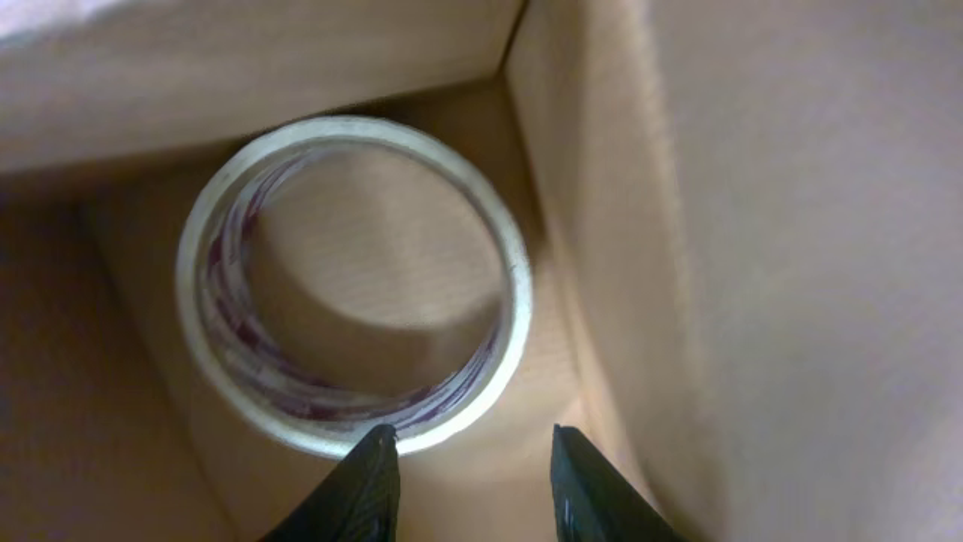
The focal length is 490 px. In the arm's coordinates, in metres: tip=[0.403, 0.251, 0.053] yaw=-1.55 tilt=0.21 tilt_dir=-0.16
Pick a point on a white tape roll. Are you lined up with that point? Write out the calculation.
White tape roll: at (309, 413)
Going straight down, the gripper lands at: (471, 351)
Gap right in the picture ≈ -0.047 m
Gap up in the picture ≈ -0.017 m
Picture right, in the arm's axes = (cos(yaw), sin(yaw)) = (cos(-1.55), sin(-1.55)) = (0.021, -1.000)
Picture up, in the arm's axes = (-sin(yaw), cos(yaw)) = (1.000, 0.021)
Move = gap right × picture right + gap up × picture up = -0.047 × (0.021, -1.000) + (-0.017) × (1.000, 0.021) = (-0.018, 0.047) m
Goal = tip + move = (0.403, 0.251) + (-0.018, 0.047) = (0.385, 0.298) m
Distance to move = √((-0.018)² + 0.047²) = 0.050 m
Lined up (within 0.02 m)? 0.050 ≥ 0.02, so no
